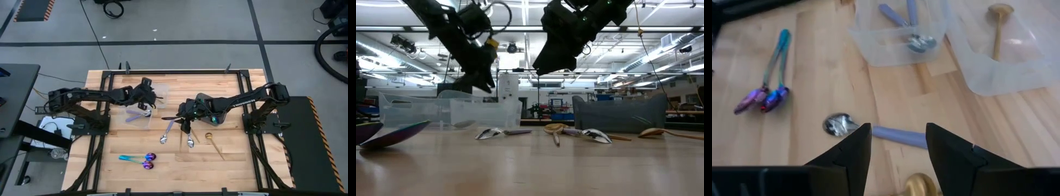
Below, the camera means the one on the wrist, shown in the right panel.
How far does the hand have to reach forward to get level with the gold spoon located at [999, 21]? Report lengths in centimetres. Number only.

23.5

Should the hand be moved left or right to match up with the gold spoon located at [999, 21]?

right

